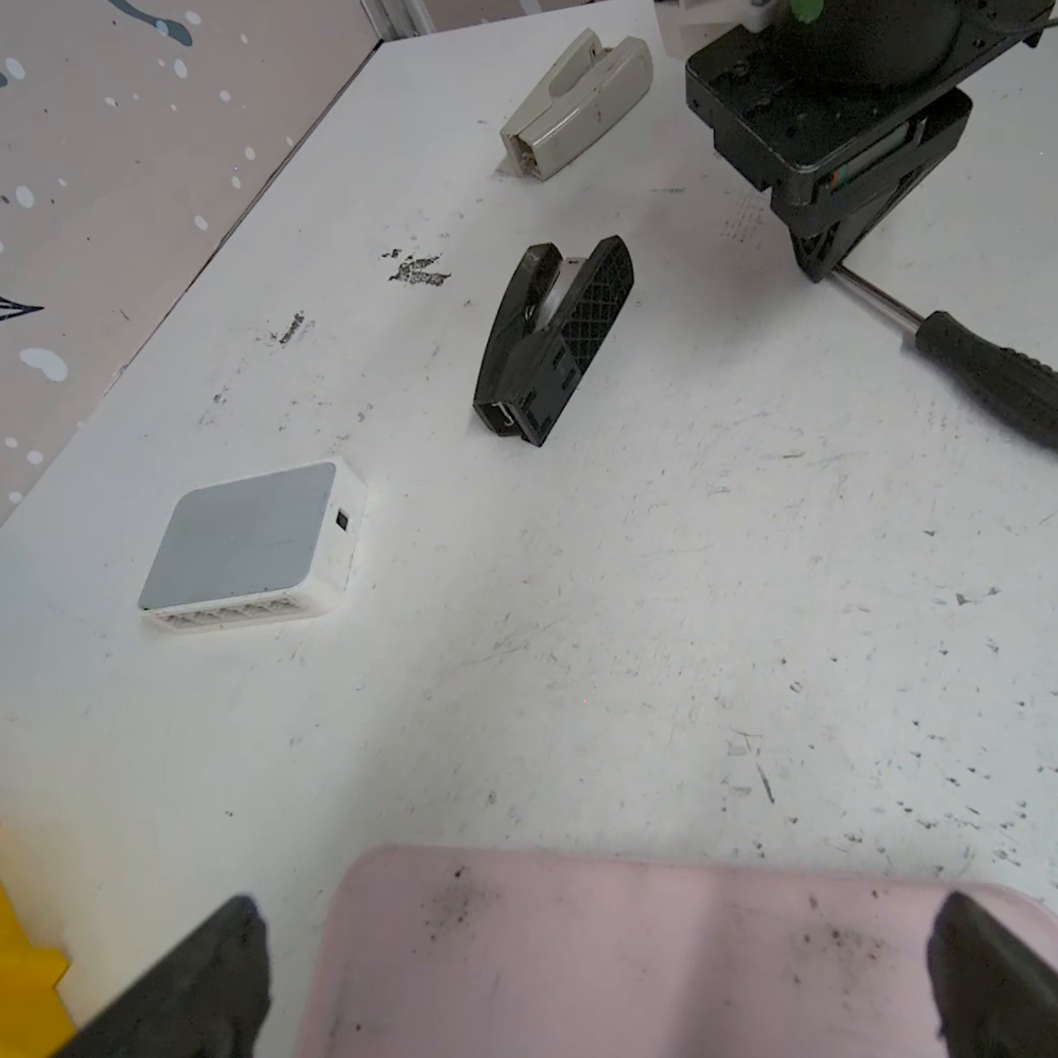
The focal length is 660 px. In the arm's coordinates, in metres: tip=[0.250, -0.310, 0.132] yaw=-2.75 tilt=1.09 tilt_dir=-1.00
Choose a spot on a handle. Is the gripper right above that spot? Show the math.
Handle: at (1011, 381)
Spot straight below the gripper: (702, 968)
Error right in the image ≈ 0.125 m
Error up in the image ≈ 0.163 m
Image right, in the arm's axes = (cos(yaw), sin(yaw)) = (cos(-2.75), sin(-2.75)) = (-0.924, -0.382)
Image up, in the arm's axes = (-sin(yaw), cos(yaw)) = (0.382, -0.924)
Move = error right × image right + error up × image up = 0.125 × (-0.924, -0.382) + 0.163 × (0.382, -0.924) = (-0.053, -0.198) m
New position = tip + move = (0.250, -0.310) + (-0.053, -0.198) = (0.197, -0.508) m
Distance to move = √((-0.053)² + (-0.198)²) = 0.205 m
Lined up (within 0.02 m)? 0.205 ≥ 0.02, so no
